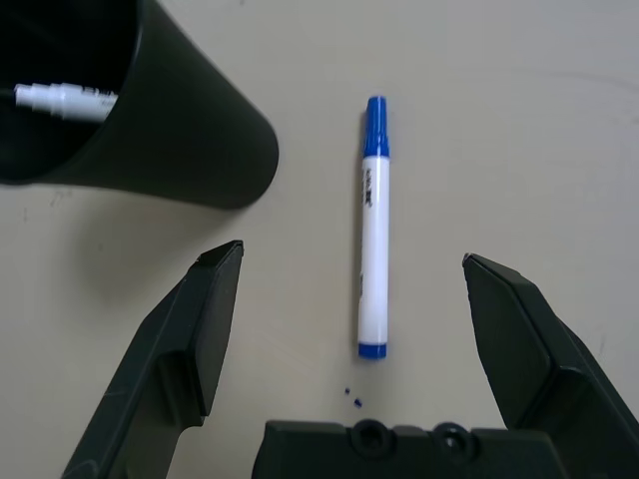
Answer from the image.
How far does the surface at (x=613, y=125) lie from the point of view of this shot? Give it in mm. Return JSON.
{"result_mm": 171}
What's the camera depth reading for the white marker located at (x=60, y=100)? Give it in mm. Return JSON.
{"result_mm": 137}
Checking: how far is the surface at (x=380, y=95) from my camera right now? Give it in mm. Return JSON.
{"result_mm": 205}
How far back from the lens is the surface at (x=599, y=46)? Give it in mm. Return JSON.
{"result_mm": 176}
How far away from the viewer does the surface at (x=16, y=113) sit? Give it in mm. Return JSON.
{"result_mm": 143}
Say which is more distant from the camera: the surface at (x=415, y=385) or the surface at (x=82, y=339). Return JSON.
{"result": "surface at (x=82, y=339)"}
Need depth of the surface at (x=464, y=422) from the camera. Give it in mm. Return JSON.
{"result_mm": 182}
